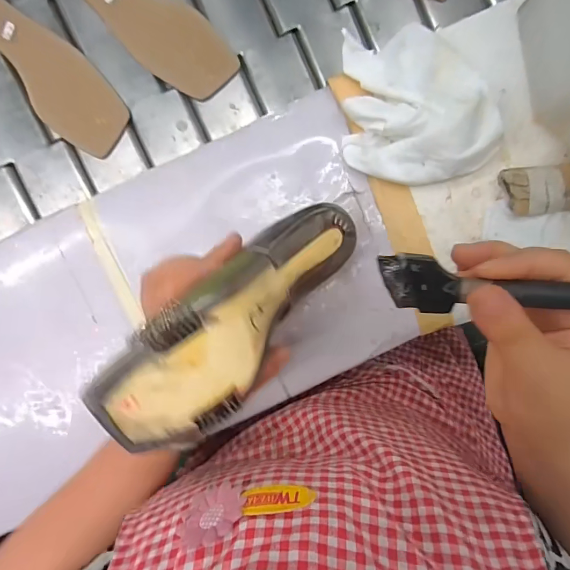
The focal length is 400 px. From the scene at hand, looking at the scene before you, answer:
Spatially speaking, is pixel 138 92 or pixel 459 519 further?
pixel 138 92

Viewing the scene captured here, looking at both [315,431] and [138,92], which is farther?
[138,92]

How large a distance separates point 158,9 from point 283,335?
1.145 ft

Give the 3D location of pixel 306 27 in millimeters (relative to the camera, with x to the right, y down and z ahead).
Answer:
(28, -257, 430)

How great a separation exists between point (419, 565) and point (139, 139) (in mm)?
443

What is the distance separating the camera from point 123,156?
17.63 inches

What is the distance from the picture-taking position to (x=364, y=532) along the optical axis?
0.195 meters

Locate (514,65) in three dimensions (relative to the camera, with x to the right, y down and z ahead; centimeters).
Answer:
(21.5, -19.9, 36.0)

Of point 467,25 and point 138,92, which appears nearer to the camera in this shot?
point 467,25

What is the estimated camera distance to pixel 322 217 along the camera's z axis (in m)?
0.297

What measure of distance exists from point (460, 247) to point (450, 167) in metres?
0.141

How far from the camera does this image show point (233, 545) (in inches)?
7.74

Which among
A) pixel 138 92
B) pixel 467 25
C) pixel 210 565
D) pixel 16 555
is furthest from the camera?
pixel 138 92

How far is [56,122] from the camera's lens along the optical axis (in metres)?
0.452

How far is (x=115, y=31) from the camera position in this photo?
0.445 m

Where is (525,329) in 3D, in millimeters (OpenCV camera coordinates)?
(118, 22, 177)

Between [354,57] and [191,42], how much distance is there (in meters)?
0.178

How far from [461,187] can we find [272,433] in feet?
0.908

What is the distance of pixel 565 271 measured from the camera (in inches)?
7.21

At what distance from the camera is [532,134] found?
0.356 m

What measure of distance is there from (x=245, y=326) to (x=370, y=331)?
0.170 m

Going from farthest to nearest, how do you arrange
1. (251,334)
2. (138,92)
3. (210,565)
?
(138,92) → (251,334) → (210,565)

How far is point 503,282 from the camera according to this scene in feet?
0.620
